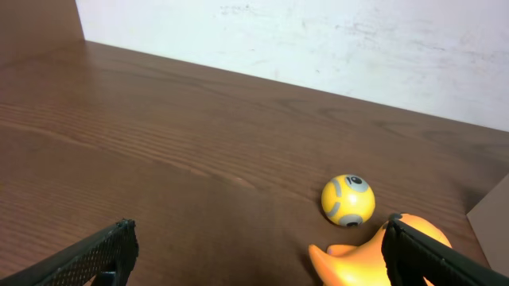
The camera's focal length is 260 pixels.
- the yellow ball at (x=347, y=194) measured width: 5.6 centimeters
- camera proximity the yellow ball at (x=347, y=194) vs the orange-yellow toy at (x=352, y=265): the orange-yellow toy
